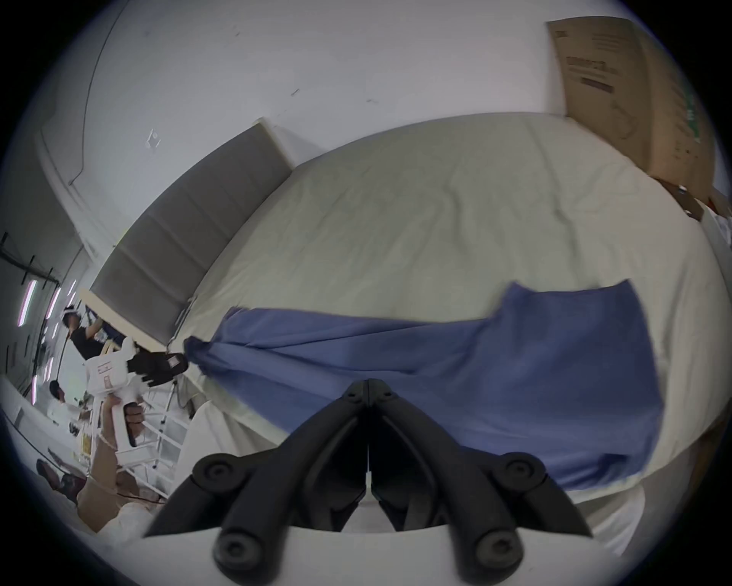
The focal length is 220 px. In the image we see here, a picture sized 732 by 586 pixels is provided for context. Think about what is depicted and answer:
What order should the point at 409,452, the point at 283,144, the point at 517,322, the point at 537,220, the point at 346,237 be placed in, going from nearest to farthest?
the point at 409,452 < the point at 517,322 < the point at 537,220 < the point at 346,237 < the point at 283,144

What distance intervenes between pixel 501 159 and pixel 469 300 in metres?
0.388

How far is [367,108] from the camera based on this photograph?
2.572 ft

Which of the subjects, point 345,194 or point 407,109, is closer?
point 345,194

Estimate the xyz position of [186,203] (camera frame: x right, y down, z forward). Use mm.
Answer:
(-671, -336, 581)

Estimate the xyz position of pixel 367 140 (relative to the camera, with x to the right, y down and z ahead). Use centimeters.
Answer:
(0.6, -69.4, 82.7)

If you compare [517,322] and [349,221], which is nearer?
[517,322]

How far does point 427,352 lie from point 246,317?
314 mm

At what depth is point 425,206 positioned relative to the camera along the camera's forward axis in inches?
14.04

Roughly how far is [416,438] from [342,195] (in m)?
0.557

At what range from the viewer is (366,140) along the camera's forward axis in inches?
32.79

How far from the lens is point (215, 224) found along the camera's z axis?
0.706m

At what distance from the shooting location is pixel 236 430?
27.0 cm

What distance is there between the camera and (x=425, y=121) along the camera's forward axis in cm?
75.6

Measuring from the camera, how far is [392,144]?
659mm

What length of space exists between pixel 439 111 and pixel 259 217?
91.1 centimetres

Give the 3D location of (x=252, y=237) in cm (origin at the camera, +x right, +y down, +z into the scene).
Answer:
(-36.8, -18.2, 63.0)

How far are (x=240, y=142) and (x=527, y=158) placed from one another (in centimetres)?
113.1

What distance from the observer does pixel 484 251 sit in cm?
25.4

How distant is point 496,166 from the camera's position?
1.164 ft

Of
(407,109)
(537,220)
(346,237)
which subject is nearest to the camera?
(537,220)

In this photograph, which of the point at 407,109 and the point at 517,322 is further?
the point at 407,109
